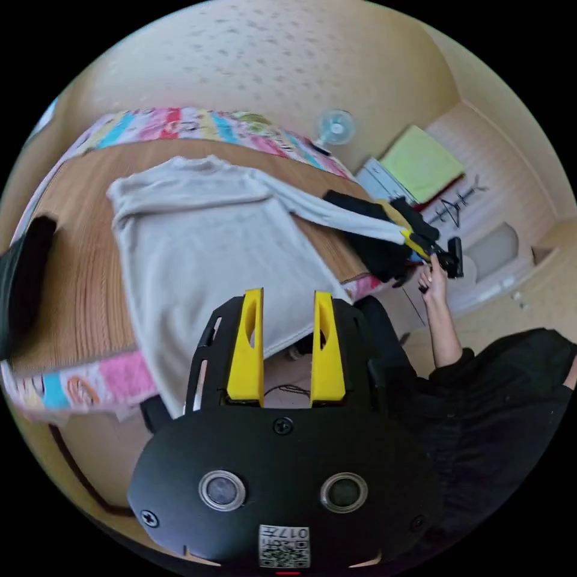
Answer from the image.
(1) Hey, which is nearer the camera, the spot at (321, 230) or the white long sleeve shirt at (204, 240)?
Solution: the white long sleeve shirt at (204, 240)
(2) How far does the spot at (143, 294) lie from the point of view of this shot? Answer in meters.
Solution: about 0.232 m
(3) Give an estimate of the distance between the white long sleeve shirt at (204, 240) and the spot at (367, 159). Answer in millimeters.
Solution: about 2677 mm
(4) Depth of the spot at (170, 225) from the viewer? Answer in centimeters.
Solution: about 30.9 cm
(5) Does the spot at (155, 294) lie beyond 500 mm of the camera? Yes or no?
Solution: no
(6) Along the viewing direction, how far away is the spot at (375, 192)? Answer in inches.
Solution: about 75.3 in
